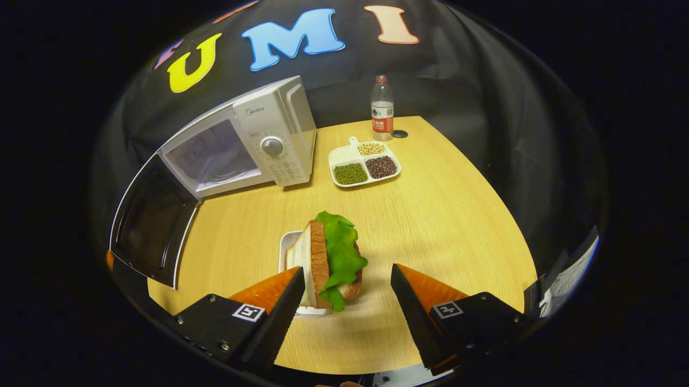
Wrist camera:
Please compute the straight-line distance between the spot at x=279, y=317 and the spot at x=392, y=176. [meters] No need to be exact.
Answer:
0.34 m
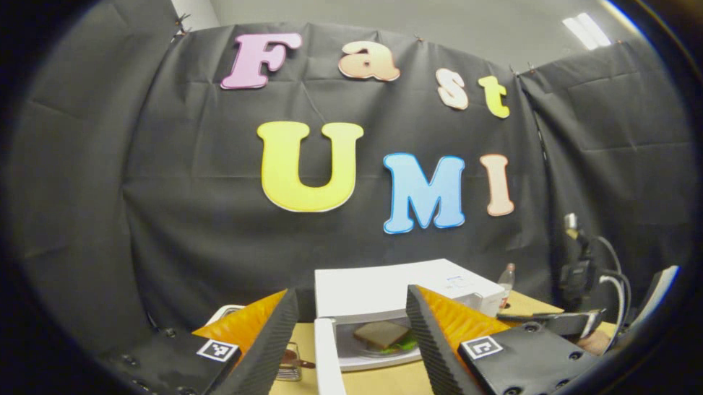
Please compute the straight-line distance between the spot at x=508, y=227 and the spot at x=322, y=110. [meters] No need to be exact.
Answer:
1.00 m
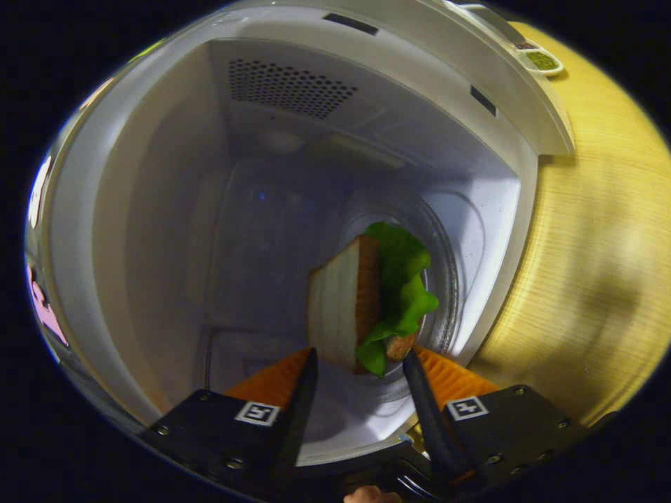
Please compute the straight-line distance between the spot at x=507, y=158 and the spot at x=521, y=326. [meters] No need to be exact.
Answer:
0.13 m
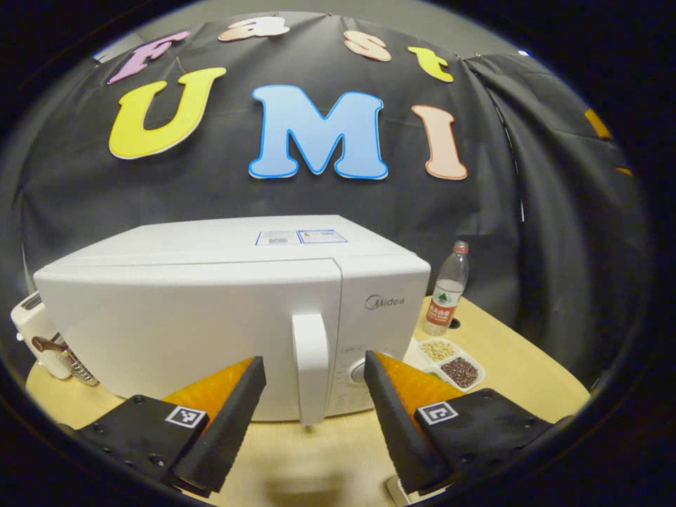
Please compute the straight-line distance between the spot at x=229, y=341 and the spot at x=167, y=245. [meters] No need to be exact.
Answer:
0.14 m
